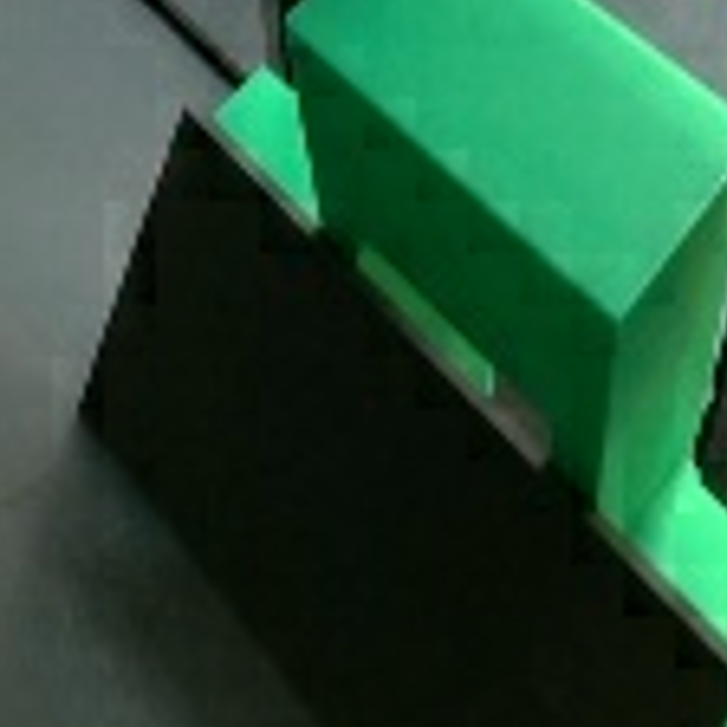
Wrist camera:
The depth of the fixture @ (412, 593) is 156 millimeters.
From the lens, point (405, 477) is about 158 millimeters away.
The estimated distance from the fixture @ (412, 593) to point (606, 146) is 60 millimeters.
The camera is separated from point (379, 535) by 160 millimeters.
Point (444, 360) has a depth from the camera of 156 millimeters.
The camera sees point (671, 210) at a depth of 124 millimeters.
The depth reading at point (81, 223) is 267 millimeters.
